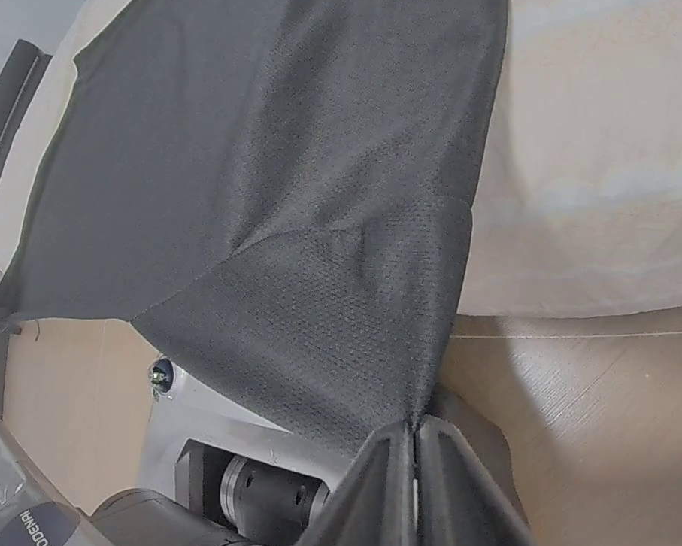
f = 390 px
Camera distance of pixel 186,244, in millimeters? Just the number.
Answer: 242
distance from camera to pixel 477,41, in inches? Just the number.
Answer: 5.4
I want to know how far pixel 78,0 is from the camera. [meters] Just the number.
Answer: 1.864
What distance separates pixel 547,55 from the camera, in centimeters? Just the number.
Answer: 11.8
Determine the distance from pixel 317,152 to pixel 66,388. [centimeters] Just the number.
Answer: 165.6
